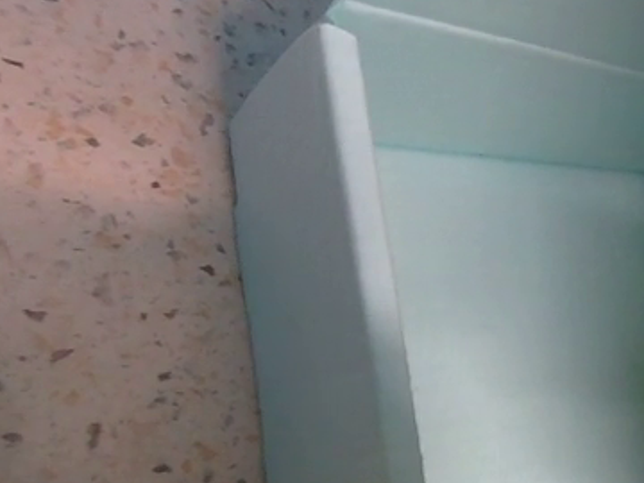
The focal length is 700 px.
How far is the point at column 398, row 213 from where the picture was taken?
=> roughly 156 mm
Please tell me the depth of the point at column 589, row 117 as seen from the camera.
=> roughly 163 mm
I want to know how far the point at column 398, row 213 is from the point at column 440, row 353.
=> roughly 33 mm
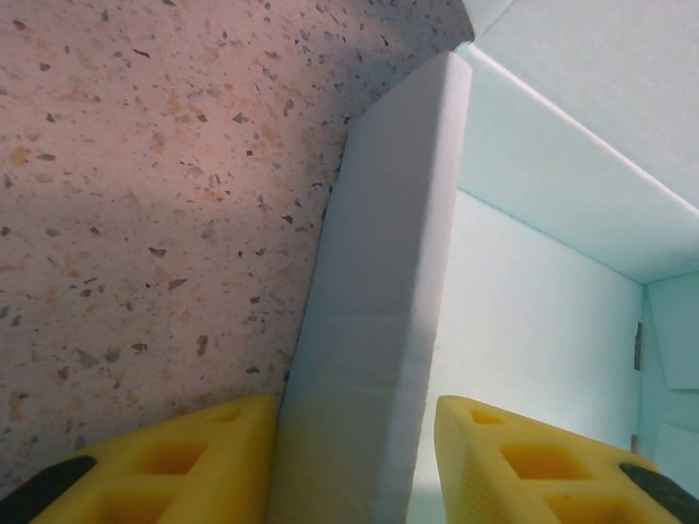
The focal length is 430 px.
How far is the point at column 398, row 94 from where the picture was taken?
=> roughly 97 mm
Please tell me the depth of the point at column 232, row 431 as seen from the camera.
=> roughly 73 mm
I want to know how far the point at column 323, row 501 is from the point at column 644, row 33.
=> roughly 105 mm
